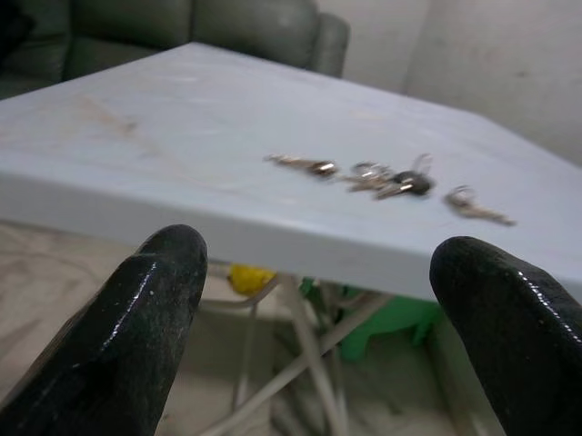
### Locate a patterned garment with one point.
The camera can't see the patterned garment from here.

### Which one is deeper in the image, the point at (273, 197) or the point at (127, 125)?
The point at (127, 125).

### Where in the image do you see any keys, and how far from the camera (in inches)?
(391, 181), 15 inches

